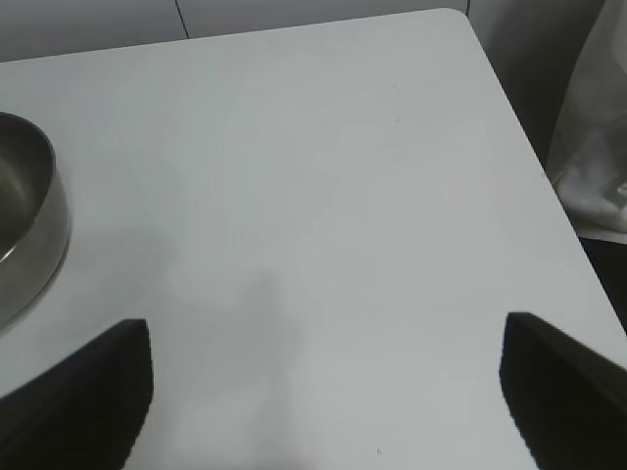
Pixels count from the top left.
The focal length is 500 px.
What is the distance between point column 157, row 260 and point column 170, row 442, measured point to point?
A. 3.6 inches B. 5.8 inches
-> B
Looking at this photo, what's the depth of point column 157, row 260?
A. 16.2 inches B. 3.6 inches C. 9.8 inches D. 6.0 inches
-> A
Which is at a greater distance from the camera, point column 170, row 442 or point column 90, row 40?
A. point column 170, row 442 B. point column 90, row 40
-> B
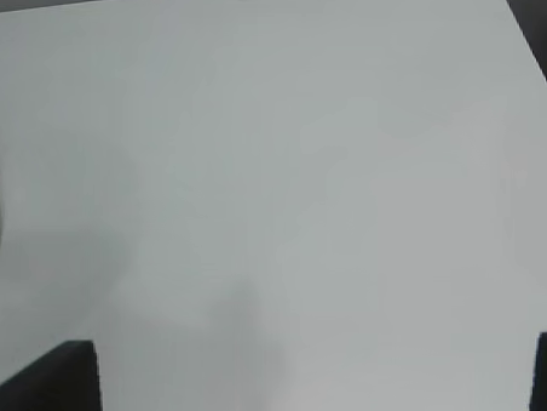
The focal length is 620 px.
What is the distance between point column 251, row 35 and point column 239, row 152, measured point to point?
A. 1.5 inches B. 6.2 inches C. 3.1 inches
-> B
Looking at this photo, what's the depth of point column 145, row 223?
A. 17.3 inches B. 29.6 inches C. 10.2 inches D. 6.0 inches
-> A
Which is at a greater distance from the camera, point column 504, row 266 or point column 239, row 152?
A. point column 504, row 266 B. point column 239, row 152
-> B
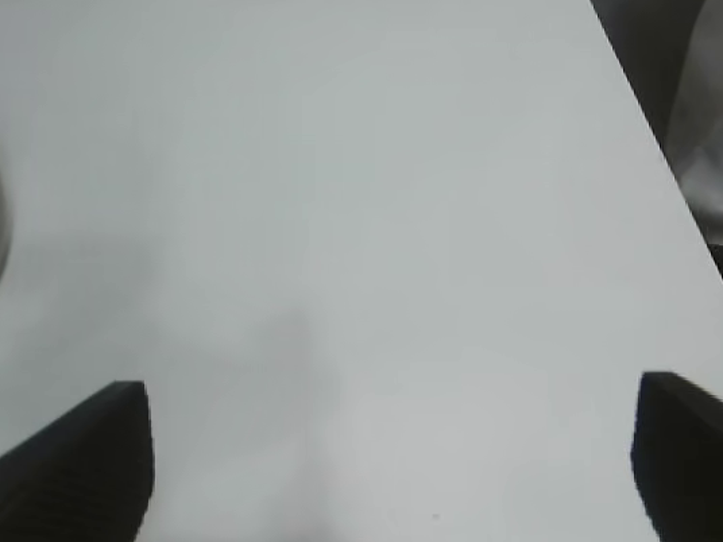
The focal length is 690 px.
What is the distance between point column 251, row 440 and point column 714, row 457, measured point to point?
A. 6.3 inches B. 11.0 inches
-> B
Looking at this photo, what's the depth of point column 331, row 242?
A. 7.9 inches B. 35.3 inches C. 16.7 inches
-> C
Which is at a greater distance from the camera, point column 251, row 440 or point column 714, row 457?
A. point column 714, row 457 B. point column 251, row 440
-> B
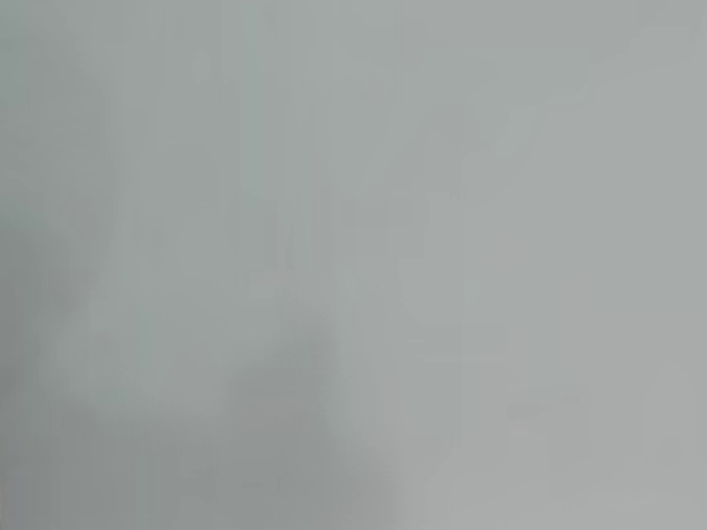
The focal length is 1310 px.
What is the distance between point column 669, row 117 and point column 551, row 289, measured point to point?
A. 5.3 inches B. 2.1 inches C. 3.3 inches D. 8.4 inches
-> C
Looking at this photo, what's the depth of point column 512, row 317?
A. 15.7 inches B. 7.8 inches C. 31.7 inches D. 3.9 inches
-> A
